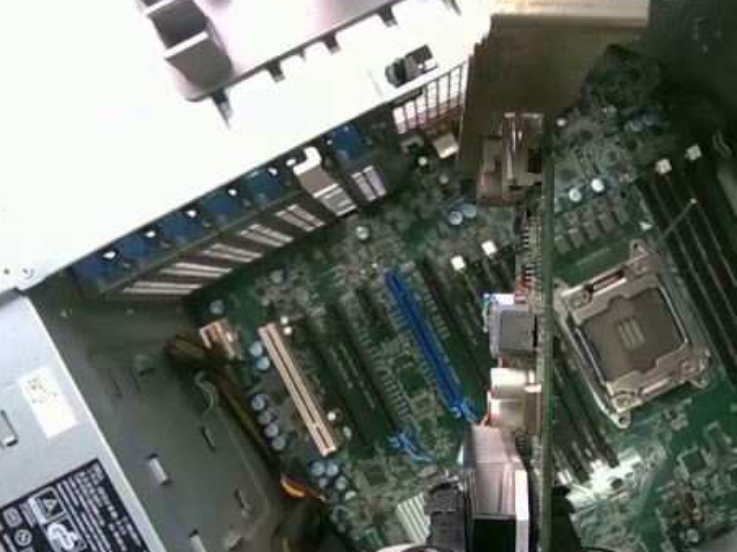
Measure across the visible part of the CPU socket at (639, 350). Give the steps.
Physical size ~ 8.3 cm
Endpoints: (599, 275), (662, 393)
Size in pixels = sqrt((662 - 599)**2 + (393 - 275)**2) = 134 px
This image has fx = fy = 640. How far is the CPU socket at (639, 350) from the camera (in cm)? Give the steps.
Depth = focal length * physical size / size in pixels = 640 * 8.3 / 134 = 39.6 cm
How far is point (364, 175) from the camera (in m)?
0.311
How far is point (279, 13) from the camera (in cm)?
40.1
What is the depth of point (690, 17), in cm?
29.5
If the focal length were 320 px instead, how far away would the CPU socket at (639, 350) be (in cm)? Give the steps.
Depth = focal length * physical size / size in pixels = 320 * 8.3 / 134 = 19.8 cm
